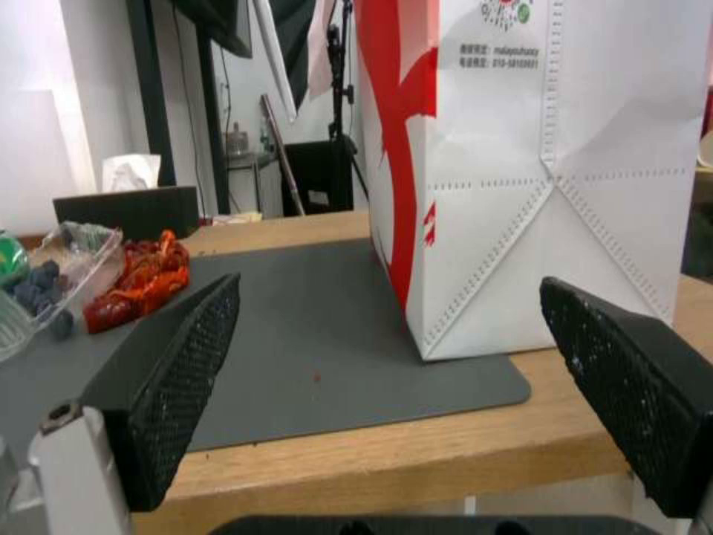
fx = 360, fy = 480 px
[request] Is point (38, 290) less than 280 mm away from where the picture was taken? (Y/N)
[reply] N
[request] From this vantage point, how far off is point (261, 120)? Use a full sentence.
[reply] The camera sees point (261, 120) at a depth of 2678 mm.
[request] Next, the distance between point (261, 120) and point (616, 248). Use a full sentence.
[reply] The distance from point (261, 120) to point (616, 248) is 2717 mm.
[request] Estimate depth: point (305, 391). Use a full sentence.
[reply] The camera is separated from point (305, 391) by 245 mm.
